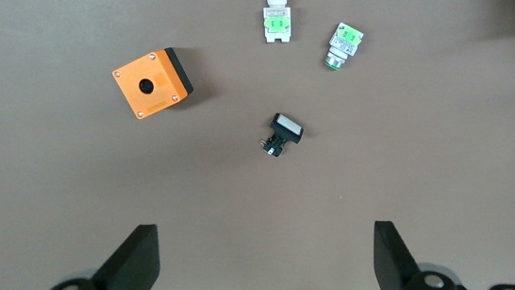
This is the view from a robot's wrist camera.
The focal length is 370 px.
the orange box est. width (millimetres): 88
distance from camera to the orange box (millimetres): 506
